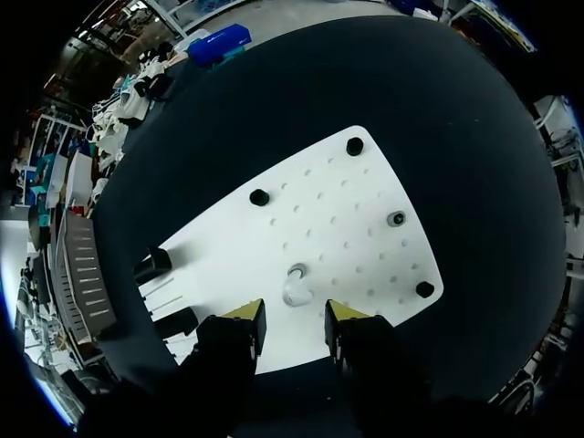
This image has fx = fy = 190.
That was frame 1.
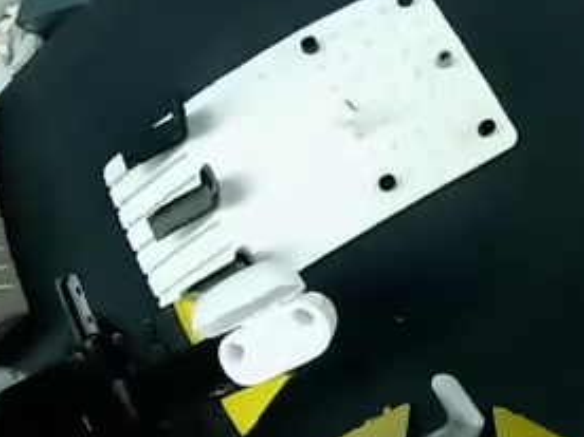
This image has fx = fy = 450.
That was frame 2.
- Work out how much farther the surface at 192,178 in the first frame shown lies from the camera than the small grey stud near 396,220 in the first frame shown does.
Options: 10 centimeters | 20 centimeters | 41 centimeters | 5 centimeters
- 5 centimeters
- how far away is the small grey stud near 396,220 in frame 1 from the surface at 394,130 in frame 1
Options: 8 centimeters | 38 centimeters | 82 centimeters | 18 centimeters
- 8 centimeters
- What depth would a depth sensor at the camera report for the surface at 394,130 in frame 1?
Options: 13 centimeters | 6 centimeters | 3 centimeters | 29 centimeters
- 13 centimeters
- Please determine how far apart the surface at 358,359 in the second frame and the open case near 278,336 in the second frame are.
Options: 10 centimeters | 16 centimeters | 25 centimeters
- 16 centimeters
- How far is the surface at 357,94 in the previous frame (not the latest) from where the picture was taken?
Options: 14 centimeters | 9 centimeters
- 14 centimeters
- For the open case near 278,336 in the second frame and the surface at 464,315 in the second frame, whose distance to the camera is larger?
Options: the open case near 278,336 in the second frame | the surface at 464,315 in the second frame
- the surface at 464,315 in the second frame
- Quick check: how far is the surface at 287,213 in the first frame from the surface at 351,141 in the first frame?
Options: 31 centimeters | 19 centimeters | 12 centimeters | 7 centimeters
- 7 centimeters
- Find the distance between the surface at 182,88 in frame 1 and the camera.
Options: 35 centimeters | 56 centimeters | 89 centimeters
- 35 centimeters
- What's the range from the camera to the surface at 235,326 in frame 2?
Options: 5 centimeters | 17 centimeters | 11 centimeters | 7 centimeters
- 17 centimeters
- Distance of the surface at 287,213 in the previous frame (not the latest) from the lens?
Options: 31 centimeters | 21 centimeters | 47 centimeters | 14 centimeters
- 14 centimeters
